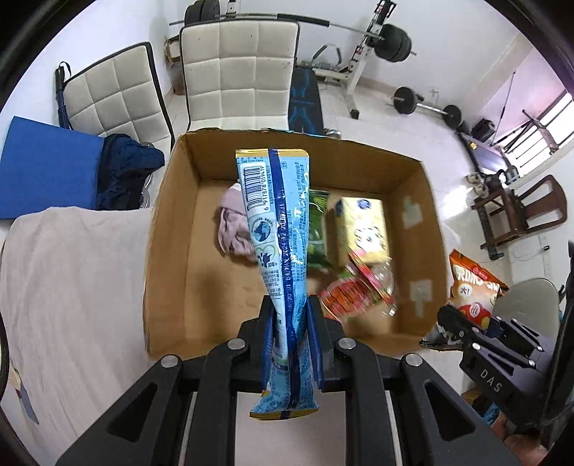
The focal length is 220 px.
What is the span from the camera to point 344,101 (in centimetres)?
146.6

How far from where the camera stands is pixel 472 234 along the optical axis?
1327 mm

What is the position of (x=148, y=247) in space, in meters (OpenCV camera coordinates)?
(-0.132, 0.005, 0.176)

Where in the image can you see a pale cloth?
(72, 280)

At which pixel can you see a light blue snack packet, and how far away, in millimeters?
(278, 229), 102 millimeters

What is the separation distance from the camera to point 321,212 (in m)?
0.286

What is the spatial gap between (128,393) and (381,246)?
11.32 inches

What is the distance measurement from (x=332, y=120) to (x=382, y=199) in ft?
4.243

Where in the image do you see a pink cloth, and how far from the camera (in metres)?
[231,229], 0.262 metres

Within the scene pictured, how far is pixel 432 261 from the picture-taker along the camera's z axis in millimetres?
240

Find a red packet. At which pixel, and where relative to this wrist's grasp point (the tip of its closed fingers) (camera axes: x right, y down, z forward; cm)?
[344,298], offset (6.4, 3.1, 11.7)

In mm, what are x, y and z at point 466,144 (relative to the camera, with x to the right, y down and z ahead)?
(1918, -1063, 1634)

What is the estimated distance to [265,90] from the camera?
0.650 m

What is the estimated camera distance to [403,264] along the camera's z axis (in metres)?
0.298

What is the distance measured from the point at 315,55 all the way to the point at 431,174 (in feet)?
4.262

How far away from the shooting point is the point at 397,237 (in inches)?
12.46

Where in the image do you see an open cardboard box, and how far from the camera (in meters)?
(169,222), 0.216 meters

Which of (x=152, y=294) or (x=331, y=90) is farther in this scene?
(x=331, y=90)

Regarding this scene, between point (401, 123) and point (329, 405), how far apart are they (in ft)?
6.594

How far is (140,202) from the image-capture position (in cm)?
57.1

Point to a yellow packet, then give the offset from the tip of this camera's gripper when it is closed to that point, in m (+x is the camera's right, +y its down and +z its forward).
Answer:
(362, 226), offset (0.093, -0.055, 0.143)

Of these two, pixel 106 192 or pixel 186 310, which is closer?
pixel 186 310
